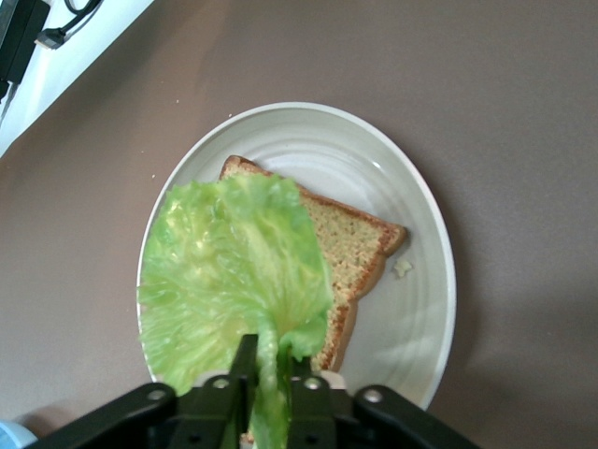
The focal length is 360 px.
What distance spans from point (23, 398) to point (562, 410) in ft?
1.463

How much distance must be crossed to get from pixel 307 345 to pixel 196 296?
5.8 cm

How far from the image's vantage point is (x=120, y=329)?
296 mm

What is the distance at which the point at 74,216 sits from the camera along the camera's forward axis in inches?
13.86

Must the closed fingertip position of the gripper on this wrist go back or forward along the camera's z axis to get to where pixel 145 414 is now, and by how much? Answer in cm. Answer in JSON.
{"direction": "back", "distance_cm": 6.3}

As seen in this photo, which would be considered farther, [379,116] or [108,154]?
[108,154]

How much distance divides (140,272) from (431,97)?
17.7 cm

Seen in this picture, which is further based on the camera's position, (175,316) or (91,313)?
(91,313)

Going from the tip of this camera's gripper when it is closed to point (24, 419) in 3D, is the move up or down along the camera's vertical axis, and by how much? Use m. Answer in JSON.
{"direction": "down", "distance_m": 0.129}

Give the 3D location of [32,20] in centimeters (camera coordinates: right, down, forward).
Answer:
(-33.8, -25.9, 45.2)

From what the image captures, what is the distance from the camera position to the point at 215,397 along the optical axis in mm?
109

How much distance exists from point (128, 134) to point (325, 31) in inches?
7.89

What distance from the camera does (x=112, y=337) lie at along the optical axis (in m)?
0.300

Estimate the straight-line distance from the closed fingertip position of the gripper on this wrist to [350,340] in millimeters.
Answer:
44

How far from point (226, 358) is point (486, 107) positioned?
0.172m

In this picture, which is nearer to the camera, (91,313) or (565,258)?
(565,258)

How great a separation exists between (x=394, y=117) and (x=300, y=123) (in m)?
0.052

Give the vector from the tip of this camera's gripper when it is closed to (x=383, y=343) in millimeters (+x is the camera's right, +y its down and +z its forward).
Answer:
(52, -1, 15)

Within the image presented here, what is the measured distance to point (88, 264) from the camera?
330 mm

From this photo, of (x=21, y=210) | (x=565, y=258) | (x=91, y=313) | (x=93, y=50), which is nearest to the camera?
(x=565, y=258)

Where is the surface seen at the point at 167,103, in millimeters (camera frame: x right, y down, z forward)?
(-112, -103, 302)

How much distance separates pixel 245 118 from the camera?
21.8cm

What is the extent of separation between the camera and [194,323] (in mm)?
164

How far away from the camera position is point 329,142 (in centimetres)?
19.8

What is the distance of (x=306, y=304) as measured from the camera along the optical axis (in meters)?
0.150

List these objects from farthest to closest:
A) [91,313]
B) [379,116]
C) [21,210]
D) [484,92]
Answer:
[21,210], [91,313], [379,116], [484,92]

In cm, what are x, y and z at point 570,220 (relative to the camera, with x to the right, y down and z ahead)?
(11.6, -0.2, 15.4)
